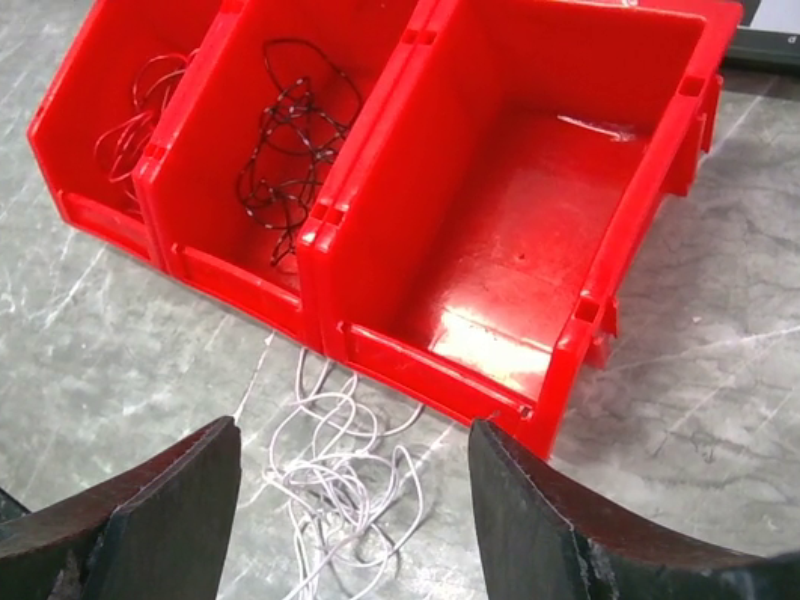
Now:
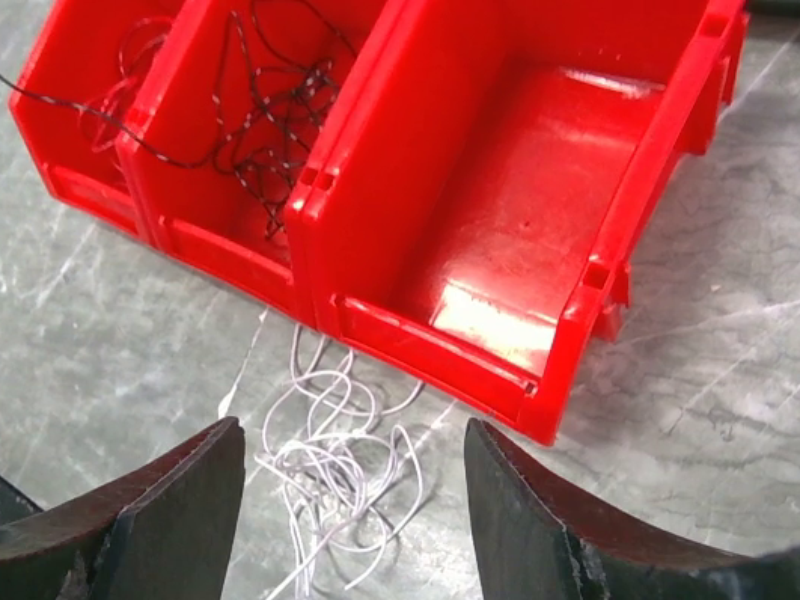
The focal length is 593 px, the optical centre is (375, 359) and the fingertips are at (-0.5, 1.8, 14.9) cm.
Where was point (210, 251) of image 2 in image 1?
[220, 277]
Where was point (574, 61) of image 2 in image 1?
[566, 106]
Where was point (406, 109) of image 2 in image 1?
[410, 149]
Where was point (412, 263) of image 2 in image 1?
[413, 291]
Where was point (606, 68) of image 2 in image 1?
[596, 114]
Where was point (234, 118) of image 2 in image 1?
[243, 153]
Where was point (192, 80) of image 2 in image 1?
[206, 117]
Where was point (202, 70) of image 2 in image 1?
[216, 107]
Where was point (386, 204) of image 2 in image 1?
[390, 236]
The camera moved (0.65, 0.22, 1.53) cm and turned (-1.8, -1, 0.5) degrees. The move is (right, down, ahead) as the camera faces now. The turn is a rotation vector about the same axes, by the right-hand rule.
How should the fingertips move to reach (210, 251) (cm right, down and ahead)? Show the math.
In image 1: (220, 277)
Lens distortion: small
Corrected for the turn = (220, 277) rotated by (1.8, 1, -0.5) degrees = (230, 260)
Shift in x = 230 - 210 = 20 px
Pixels from centre = 230 - 375 = -145 px
Depth = (focal length * move right - pixels from centre * move ahead) / shift = (593 * 0.65 - (-145) * 1.53) / 20 = (385.45 - (-221.85)) / 20 = 607.3 / 20 = 30.4 cm
Right of the camera = (x - centre x) * depth / focal length = (210 - 375) * 30.4 / 593 = -8.5 cm
Down from the camera = (y - centre y) * depth / focal length = (251 - 359) * 30.4 / 593 = -5.5 cm
From the fingertips = (right, down, depth) - fingertips = (-8.5, -5.5, 30.4) - (-0.5, 1.8, 14.9) = (-8.0, -7.3, 15.5) cm
Would the fingertips close on that exact spot? no
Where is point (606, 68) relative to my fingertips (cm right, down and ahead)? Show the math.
In image 1: (596, 114)
Lens distortion: small
Corrected for the turn = (596, 114) rotated by (1.8, 1, -0.5) degrees = (609, 88)
Shift in y = 88 - 68 = 20 px
Pixels from centre = 88 - 359 = -271 px
Depth = (focal length * move down - pixels from centre * move ahead) / shift = (593 * 0.22 - (-271) * 1.53) / 20 = (130.46 - (-414.63)) / 20 = 545.09 / 20 = 27.3 cm
Right of the camera ~ 10.7 cm
Down from the camera ~ -13.5 cm
From the fingertips = (right, down, depth) - fingertips = (10.7, -13.5, 27.3) - (-0.5, 1.8, 14.9) = (11.2, -15.3, 12.4) cm
Would the fingertips close on that exact spot? no
